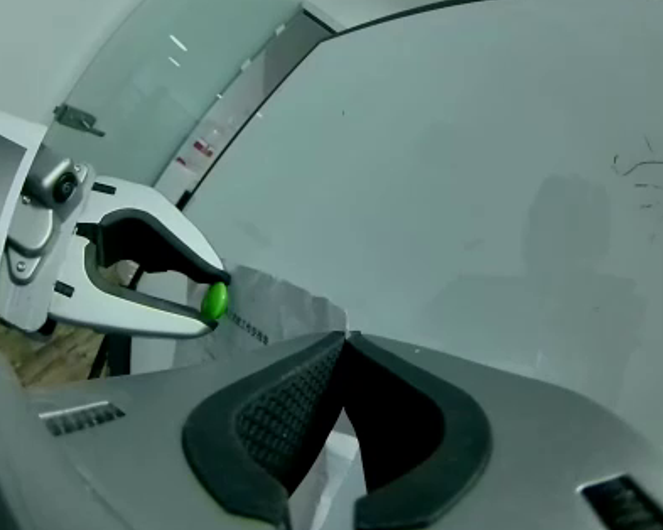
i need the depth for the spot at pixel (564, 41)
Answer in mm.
Approximately 113 mm.

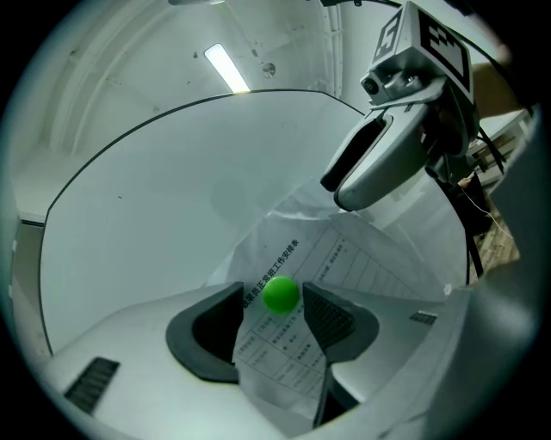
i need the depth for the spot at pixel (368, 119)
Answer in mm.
Approximately 99 mm.

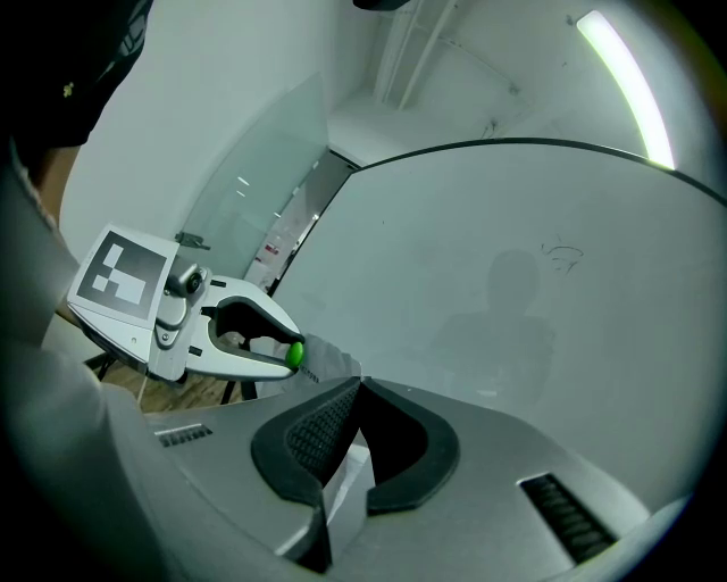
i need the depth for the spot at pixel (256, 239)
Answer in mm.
Approximately 1357 mm.

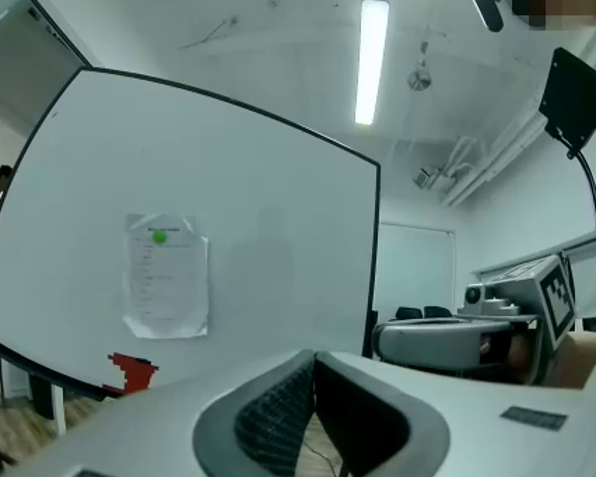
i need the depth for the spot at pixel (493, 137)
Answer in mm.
Approximately 1872 mm.

